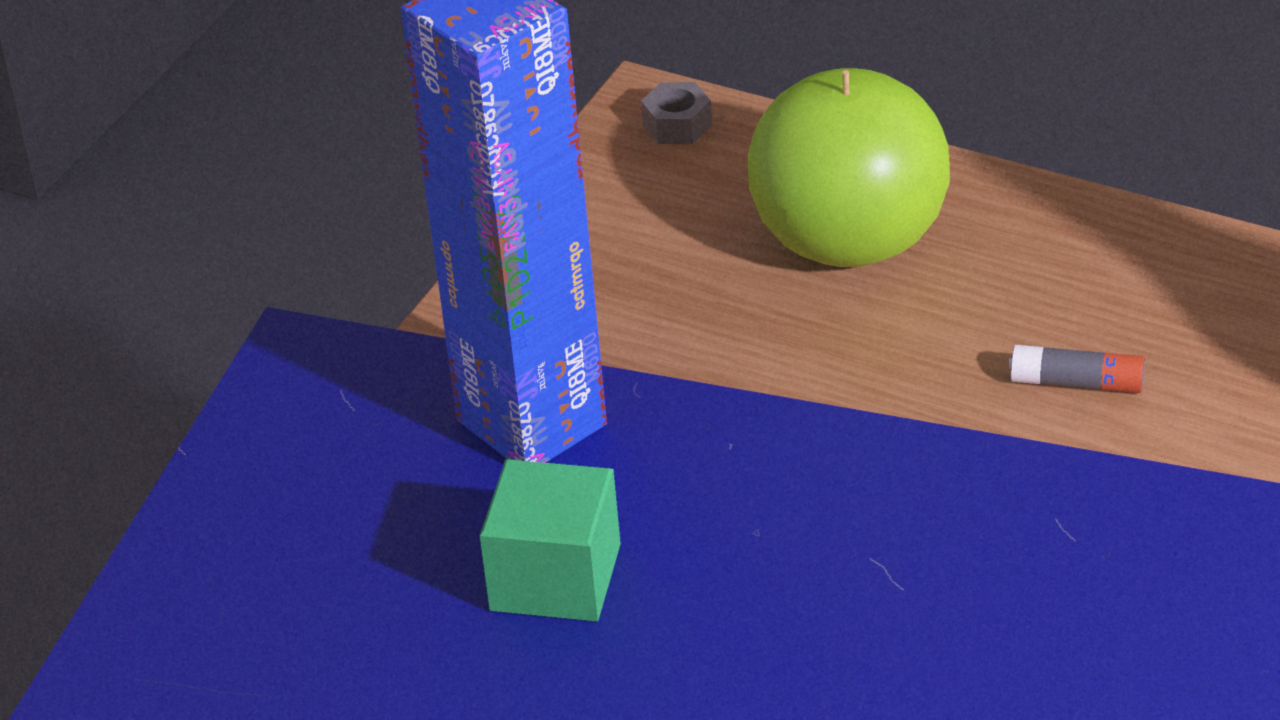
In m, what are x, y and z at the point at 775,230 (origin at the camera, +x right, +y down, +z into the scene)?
(0.054, -0.051, 1.352)

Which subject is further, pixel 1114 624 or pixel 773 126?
pixel 773 126

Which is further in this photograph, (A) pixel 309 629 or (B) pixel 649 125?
(B) pixel 649 125

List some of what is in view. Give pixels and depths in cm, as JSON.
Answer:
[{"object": "block", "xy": [550, 540], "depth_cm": 120.7}, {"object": "box", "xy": [508, 219], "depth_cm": 121.3}]

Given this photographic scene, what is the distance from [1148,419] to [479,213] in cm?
27.2

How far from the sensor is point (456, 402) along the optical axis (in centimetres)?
130.8

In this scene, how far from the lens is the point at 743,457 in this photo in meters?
1.291

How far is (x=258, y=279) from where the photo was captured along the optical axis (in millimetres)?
2494

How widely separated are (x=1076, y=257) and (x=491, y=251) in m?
0.270

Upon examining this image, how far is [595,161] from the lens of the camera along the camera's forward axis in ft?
4.711

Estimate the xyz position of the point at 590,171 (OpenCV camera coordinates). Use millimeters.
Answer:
(-21, -79, 1431)

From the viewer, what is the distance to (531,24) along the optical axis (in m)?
1.173

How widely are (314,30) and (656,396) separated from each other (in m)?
1.457

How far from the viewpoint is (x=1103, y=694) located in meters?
1.188

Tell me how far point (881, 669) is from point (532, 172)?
21.5 cm

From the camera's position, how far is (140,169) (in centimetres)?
260.3

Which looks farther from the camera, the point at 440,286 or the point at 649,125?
the point at 649,125

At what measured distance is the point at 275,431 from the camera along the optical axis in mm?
1319
